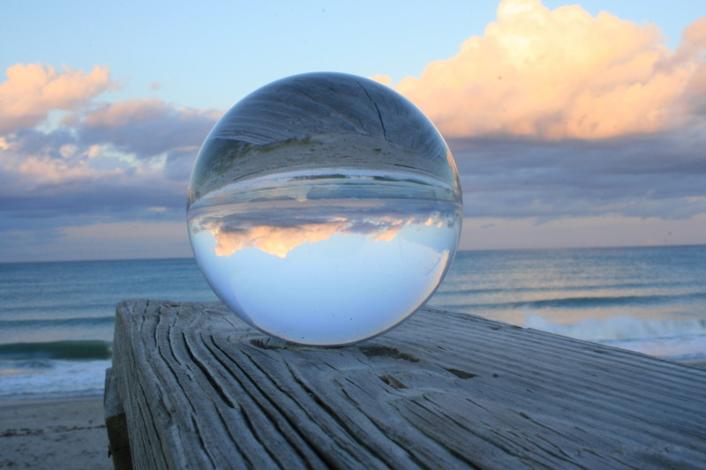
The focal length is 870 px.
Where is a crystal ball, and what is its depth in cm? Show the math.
Position in the image: (325, 208)
Endpoints: (187, 208), (460, 211)
Span in pixels = √((460 − 187)² + (211 − 208)²) = 273 px
Physical span ≈ 8.0 cm
Depth = focal length × physical span / span in pixels = 870 × 8.0 / 273 = 25.5 cm
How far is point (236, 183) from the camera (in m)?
0.255
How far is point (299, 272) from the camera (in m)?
0.245
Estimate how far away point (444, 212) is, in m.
0.261
